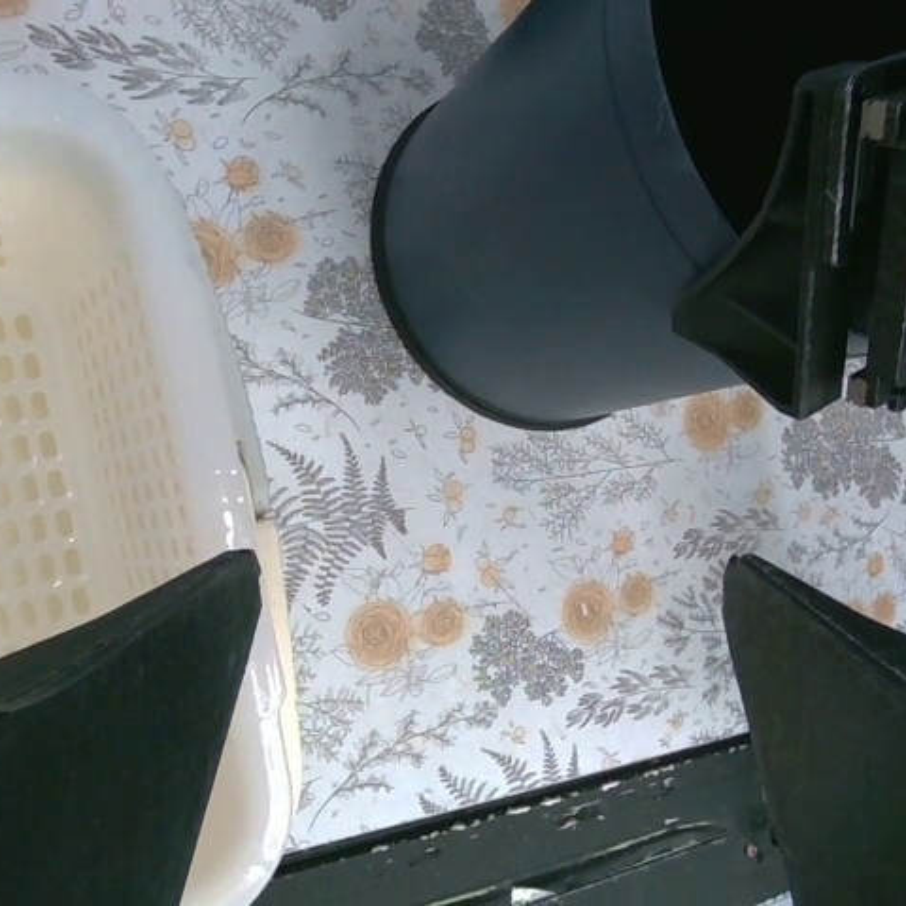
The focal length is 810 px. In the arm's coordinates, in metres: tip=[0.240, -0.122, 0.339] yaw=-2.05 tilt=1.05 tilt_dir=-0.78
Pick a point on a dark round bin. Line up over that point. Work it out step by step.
Dark round bin: pixel (574, 178)
Spot straight below the gripper: (215, 551)
Offset right in the image: about 0.100 m
Offset up in the image: about 0.149 m
Image right, in the arm's axes = (cos(yaw), sin(yaw)) = (cos(-2.05), sin(-2.05)) = (-0.461, -0.887)
Image up, in the arm's axes = (-sin(yaw), cos(yaw)) = (0.887, -0.461)
Move = offset right * image right + offset up * image up = 0.100 * (-0.461, -0.887) + 0.149 * (0.887, -0.461) = (0.086, -0.157) m
Target = tip + move = (0.240, -0.122) + (0.086, -0.157) = (0.326, -0.279) m
Length of the move = sqrt(0.086^2 + (-0.157)^2) = 0.179 m
Lined up before the move (within 0.02 m)? 0.179 >= 0.02, so no
